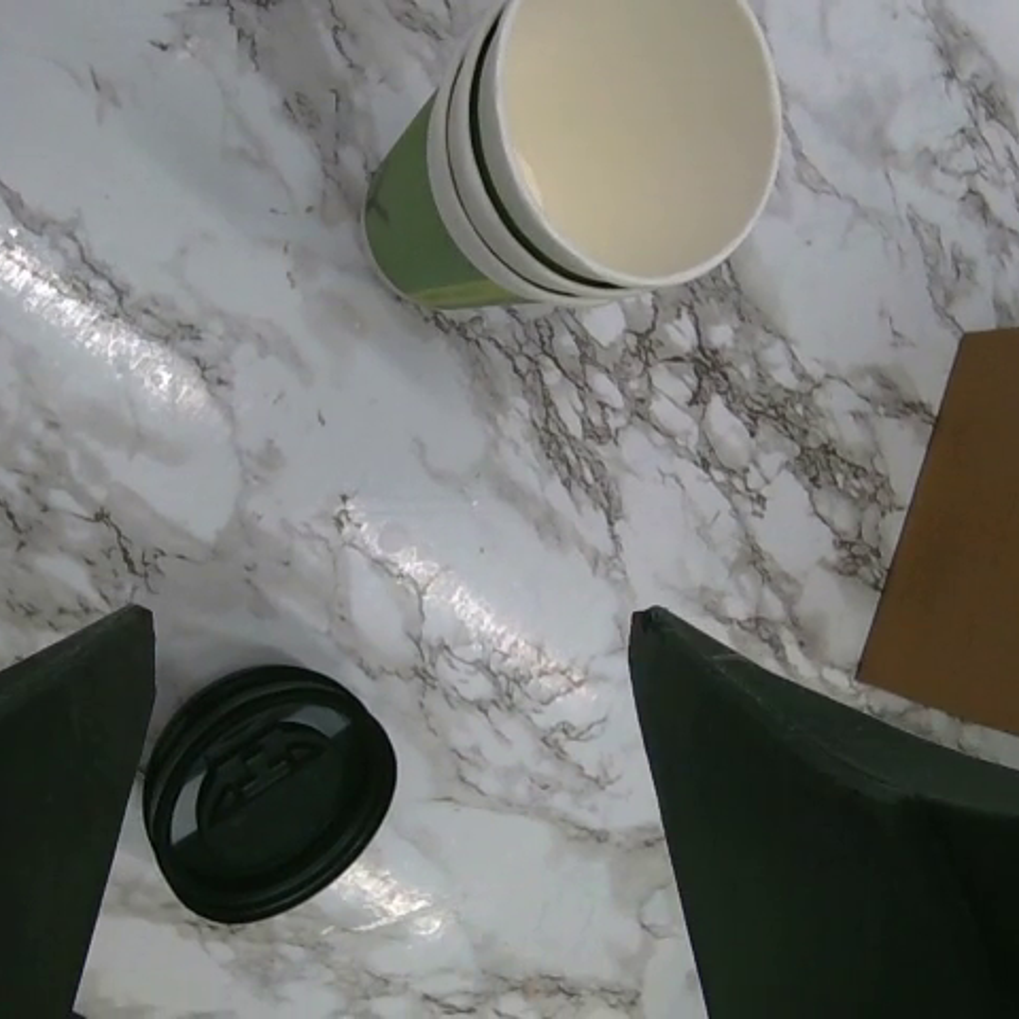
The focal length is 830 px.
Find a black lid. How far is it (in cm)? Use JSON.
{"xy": [268, 784], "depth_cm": 30.7}
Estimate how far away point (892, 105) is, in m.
0.436
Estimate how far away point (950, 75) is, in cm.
45.0
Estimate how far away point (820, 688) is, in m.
0.456
